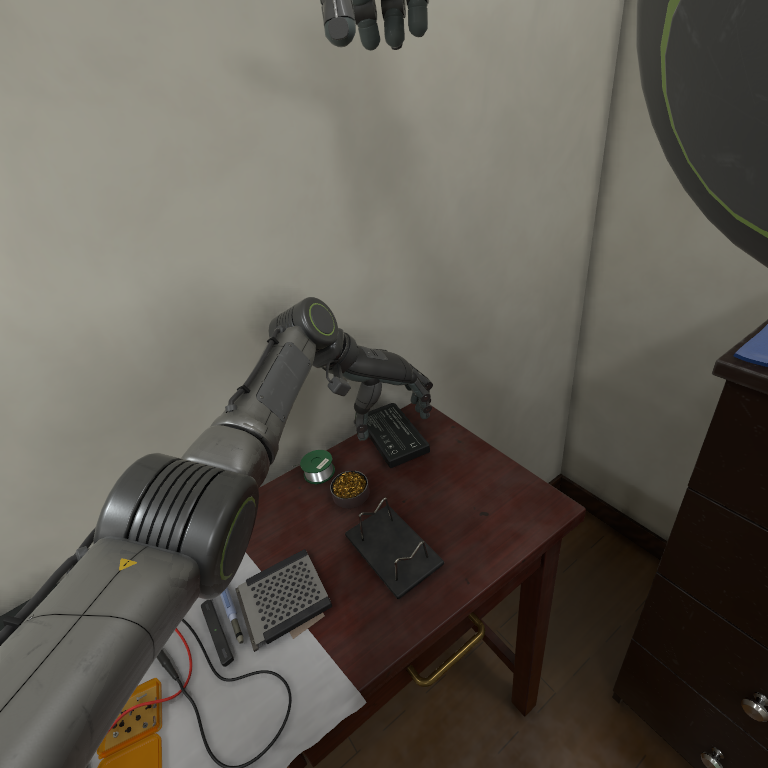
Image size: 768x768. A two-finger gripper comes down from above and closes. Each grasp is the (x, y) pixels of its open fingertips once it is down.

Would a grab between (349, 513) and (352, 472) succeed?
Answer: Yes

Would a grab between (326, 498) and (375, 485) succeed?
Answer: Yes

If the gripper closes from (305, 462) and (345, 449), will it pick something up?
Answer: No

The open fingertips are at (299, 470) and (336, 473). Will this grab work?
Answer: Yes

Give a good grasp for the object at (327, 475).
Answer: [[297, 477], [339, 463]]

